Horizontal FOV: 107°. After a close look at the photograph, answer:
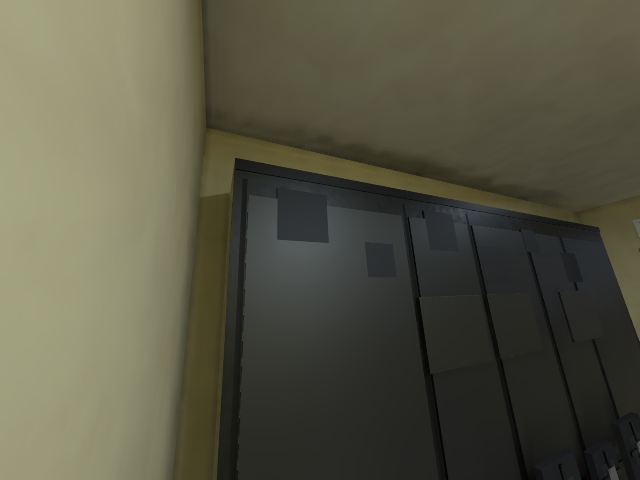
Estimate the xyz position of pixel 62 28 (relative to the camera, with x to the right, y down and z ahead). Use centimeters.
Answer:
(-25.4, -20.9, 23.4)

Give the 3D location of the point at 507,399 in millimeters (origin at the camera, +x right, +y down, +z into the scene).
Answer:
(1528, 1300, 1927)

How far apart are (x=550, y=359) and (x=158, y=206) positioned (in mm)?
3323

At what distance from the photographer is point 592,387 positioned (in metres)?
2.41

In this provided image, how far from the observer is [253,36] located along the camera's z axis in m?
1.36

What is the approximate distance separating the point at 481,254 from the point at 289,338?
1971mm

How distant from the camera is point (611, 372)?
8.618ft

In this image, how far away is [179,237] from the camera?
102.9 cm

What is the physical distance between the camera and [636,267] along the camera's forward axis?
387.2 centimetres

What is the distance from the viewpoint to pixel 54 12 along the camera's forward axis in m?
0.22

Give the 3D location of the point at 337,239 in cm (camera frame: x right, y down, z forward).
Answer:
(12.2, -0.3, 164.7)

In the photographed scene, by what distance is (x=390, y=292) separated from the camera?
5.615 feet

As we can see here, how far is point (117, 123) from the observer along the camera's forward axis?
0.37 meters

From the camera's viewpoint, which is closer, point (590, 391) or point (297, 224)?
point (297, 224)

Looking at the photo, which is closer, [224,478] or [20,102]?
[20,102]

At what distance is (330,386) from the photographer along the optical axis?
137.2 cm

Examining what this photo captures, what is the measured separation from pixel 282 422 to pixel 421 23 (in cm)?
229.7

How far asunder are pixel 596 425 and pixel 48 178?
13.177ft

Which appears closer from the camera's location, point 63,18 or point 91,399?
point 63,18

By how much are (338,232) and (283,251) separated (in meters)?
0.43

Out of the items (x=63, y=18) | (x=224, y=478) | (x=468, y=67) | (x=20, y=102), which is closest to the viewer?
(x=20, y=102)

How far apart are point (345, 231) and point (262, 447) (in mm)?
1291

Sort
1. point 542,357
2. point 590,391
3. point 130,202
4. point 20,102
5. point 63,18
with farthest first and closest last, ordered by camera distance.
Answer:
1. point 590,391
2. point 542,357
3. point 130,202
4. point 63,18
5. point 20,102
